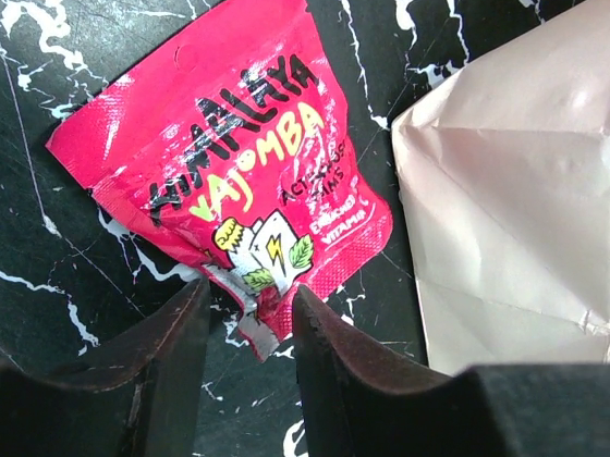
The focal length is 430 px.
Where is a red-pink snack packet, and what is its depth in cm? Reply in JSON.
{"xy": [216, 149], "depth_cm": 12.4}
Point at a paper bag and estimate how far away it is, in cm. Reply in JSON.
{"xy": [502, 152], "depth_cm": 13.8}
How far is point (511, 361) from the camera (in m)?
0.182
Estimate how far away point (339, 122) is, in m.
0.144
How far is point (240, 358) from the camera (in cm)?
16.8
